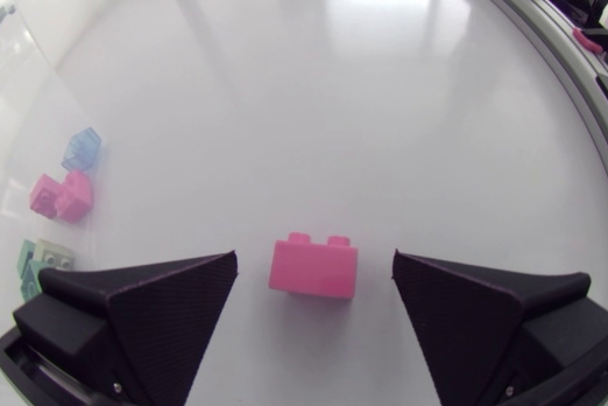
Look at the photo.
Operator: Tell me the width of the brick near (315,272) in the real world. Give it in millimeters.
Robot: approximately 20 millimeters
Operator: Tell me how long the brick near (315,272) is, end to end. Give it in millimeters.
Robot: approximately 31 millimeters
